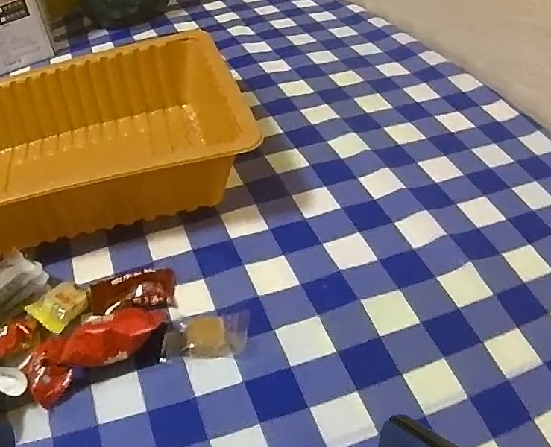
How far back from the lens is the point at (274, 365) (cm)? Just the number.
30.2

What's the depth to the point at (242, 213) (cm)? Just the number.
40.1

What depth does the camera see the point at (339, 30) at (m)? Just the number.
0.648

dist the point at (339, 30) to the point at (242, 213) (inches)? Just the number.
13.8

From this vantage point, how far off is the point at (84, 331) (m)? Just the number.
0.285

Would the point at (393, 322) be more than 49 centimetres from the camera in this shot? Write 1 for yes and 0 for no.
0

